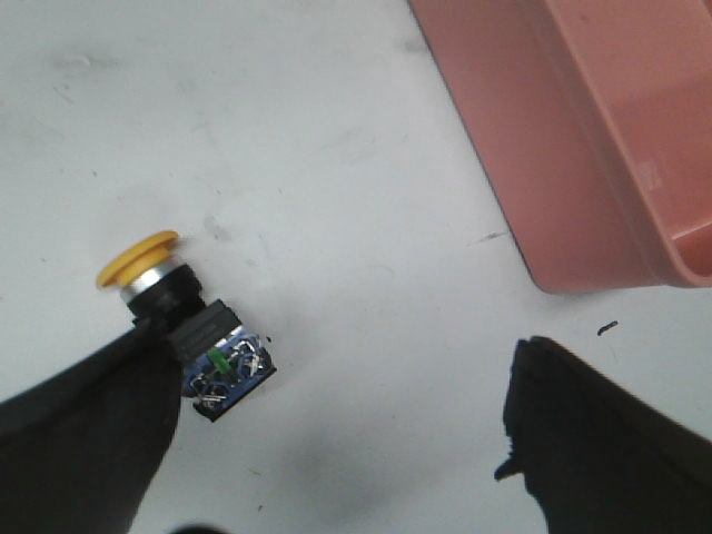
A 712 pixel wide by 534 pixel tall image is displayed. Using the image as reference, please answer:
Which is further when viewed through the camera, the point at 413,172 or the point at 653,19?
the point at 653,19

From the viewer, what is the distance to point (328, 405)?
25.6cm

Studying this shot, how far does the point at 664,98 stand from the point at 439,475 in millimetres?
271

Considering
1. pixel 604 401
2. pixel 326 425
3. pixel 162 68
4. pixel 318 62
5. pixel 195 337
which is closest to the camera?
pixel 604 401

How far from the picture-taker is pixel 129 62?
27.2cm

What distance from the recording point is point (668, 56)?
362mm

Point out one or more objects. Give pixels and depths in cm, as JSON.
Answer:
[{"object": "button", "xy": [184, 325], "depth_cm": 22.1}]

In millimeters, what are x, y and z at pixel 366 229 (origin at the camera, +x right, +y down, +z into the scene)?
(5, -6, 281)

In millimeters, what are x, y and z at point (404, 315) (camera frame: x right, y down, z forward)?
(24, 37, 276)

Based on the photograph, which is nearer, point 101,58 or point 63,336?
point 63,336

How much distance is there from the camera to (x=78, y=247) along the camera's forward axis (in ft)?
0.81

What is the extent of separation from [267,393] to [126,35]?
18.9 cm

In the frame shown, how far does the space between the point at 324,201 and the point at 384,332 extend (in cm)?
7.3

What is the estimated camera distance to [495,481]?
0.27 m

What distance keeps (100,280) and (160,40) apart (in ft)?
0.43

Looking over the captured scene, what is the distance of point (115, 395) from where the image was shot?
0.269ft

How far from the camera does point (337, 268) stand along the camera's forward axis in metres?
0.27

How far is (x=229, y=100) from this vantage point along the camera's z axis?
28.0cm
